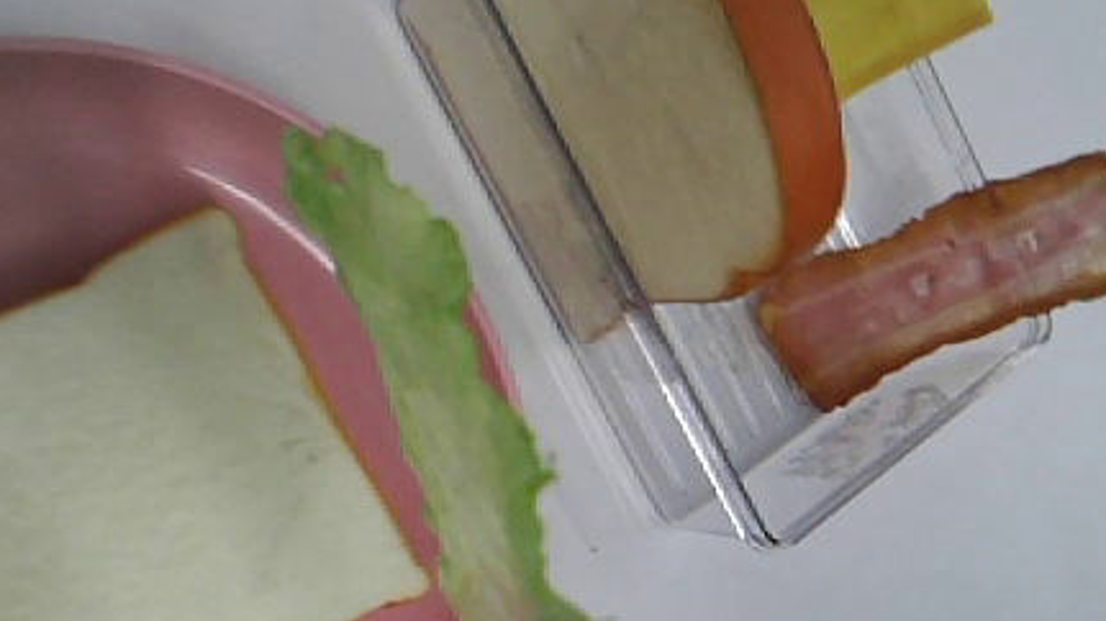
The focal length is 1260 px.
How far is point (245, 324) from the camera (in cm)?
30.0
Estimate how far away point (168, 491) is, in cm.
28.4
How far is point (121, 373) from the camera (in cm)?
28.3
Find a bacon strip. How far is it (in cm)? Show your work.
Pixel: (1045, 237)
Edges: (932, 211), (982, 332)
Apparent size = √((982 − 932)² + (332 − 211)²) = 131 px
Physical size ≈ 4.2 cm
Distance = focal length × physical size ÷ apparent size = 1260 × 4.2 ÷ 131 = 40.4 cm
